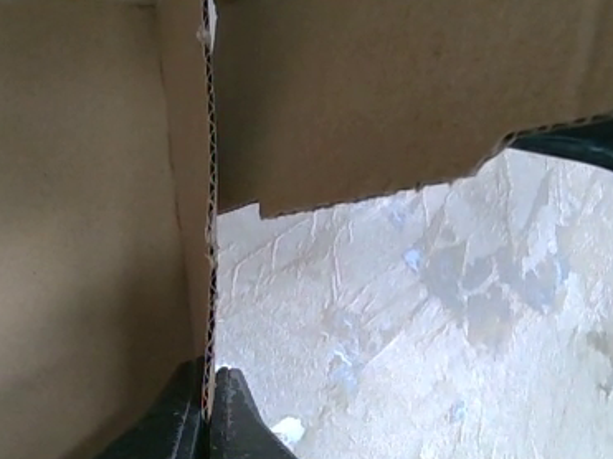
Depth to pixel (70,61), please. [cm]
roughly 16.5 cm
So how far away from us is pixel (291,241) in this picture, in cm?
roughly 19.4 cm
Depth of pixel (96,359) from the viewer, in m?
roughly 0.150 m
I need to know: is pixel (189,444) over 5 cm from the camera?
yes
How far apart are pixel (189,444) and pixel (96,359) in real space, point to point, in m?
roughly 0.065 m
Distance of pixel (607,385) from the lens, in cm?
roughly 27.3 cm
